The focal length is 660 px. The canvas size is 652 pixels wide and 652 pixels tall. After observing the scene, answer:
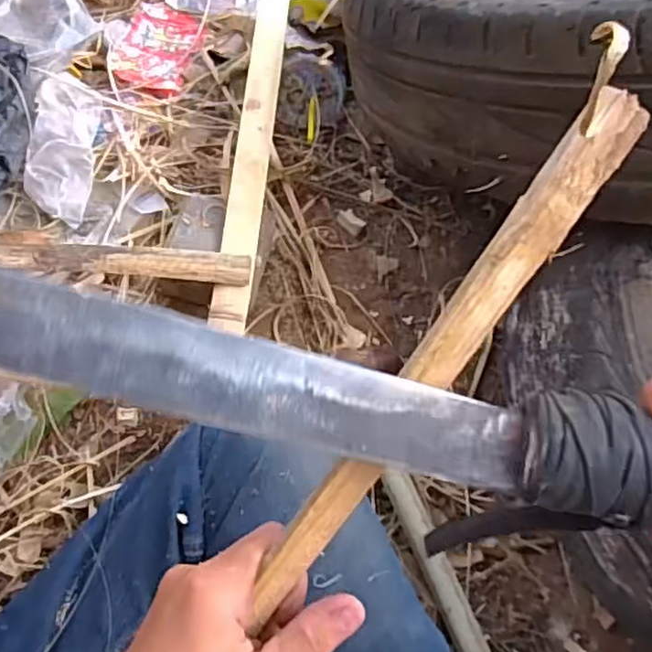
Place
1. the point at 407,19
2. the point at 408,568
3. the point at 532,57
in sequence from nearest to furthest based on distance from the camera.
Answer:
the point at 532,57 → the point at 407,19 → the point at 408,568

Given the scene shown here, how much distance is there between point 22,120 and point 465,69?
0.48m

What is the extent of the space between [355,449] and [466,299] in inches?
2.91

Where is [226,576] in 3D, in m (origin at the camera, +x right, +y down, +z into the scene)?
(-0.045, 0.104, 0.296)

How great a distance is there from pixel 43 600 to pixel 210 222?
1.207 feet

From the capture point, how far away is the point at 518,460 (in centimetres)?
28.8

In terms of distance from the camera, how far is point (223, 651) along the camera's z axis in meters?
0.29

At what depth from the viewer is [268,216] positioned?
0.73 m

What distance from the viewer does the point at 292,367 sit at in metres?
0.28

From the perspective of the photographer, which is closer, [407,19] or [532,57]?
[532,57]

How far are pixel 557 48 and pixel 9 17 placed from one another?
28.10 inches

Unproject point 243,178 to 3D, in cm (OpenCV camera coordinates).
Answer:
(-8.6, -15.3, 66.3)

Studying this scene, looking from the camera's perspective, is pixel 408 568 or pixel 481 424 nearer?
pixel 481 424

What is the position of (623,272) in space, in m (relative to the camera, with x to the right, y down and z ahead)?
(0.218, -0.047, 0.561)

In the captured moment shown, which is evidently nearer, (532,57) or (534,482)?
(534,482)

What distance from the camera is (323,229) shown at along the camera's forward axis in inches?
29.56

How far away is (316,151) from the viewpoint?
0.80 m

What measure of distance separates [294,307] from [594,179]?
0.46 meters

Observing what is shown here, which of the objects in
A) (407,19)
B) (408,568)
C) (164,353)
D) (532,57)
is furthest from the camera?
(408,568)

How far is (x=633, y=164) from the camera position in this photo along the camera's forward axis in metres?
0.52

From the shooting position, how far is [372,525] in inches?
20.36

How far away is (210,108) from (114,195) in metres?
0.17

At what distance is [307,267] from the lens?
0.72 metres
